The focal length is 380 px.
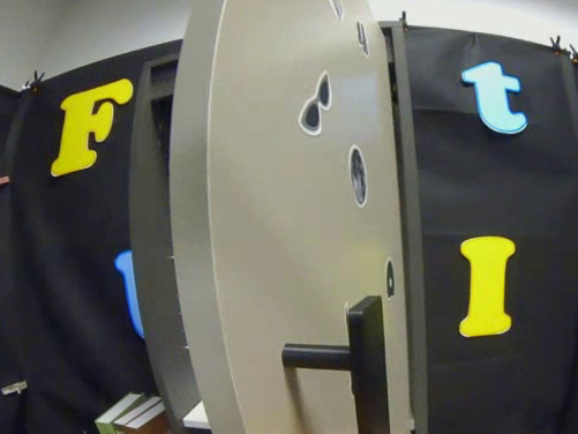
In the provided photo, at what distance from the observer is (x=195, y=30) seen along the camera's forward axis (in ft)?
0.384

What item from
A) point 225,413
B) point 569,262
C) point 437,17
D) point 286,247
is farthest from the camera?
point 437,17

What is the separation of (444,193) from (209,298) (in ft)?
3.014

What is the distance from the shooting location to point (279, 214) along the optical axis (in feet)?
0.483

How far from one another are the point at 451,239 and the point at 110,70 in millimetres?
1169

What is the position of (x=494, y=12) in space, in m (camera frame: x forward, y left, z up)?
(0.983, -0.634, 0.872)

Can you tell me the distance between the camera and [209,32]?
0.114m

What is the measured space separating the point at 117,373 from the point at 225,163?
1.041 meters

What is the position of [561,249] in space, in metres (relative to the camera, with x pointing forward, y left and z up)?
(0.855, -0.775, -0.079)

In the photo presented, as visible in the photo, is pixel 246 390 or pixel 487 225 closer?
pixel 246 390

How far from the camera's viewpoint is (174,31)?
1.048 metres

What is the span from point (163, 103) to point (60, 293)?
736mm

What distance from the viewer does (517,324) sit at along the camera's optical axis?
2.822 ft

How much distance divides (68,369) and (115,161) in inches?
26.83

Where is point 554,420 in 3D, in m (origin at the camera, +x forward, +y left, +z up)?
(0.809, -0.851, -0.747)

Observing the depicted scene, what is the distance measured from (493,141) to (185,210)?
101.9 centimetres

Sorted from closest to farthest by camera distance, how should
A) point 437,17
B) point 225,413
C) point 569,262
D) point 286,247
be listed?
point 225,413 → point 286,247 → point 569,262 → point 437,17

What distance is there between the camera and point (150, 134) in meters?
0.514

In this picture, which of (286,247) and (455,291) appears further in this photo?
(455,291)

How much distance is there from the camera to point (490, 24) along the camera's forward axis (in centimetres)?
97.9

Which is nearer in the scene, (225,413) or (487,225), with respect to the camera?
(225,413)

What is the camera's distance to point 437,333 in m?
0.890

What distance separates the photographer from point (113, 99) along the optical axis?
0.970 m
